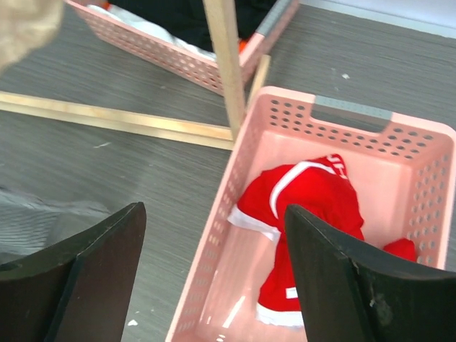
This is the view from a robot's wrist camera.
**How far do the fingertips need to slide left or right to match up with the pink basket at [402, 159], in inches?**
Estimate: 8.8 inches right.

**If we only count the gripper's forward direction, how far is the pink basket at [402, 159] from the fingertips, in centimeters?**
16.7 centimeters from the fingertips.

